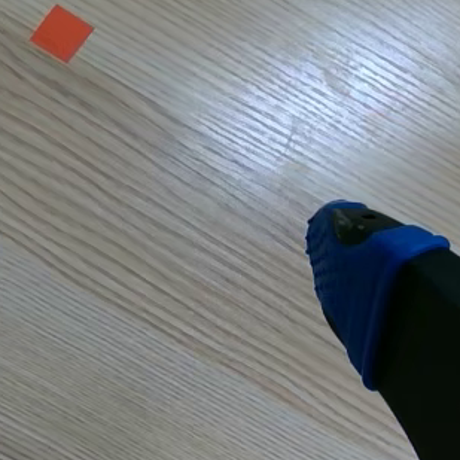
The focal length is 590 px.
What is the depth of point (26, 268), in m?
0.233
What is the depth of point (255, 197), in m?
0.254
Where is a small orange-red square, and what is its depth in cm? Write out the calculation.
Position in the image: (63, 33)
Edges: (41, 20), (81, 47)
Size in the image = √((81 − 41)² + (47 − 20)²) = 48 px
Actual size ≈ 2.0 cm
Depth = focal length × actual size / size in the image = 590 × 2.0 / 48 = 24.6 cm
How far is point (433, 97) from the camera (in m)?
0.275
